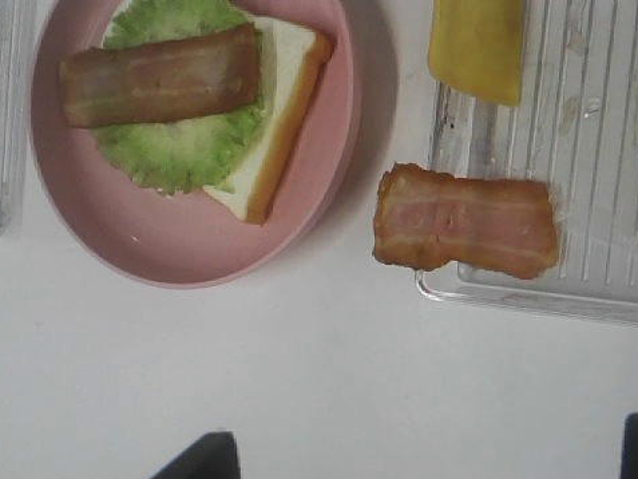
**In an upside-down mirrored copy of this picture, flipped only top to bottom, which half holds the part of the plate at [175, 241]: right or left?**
left

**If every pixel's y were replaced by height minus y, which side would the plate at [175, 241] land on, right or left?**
left

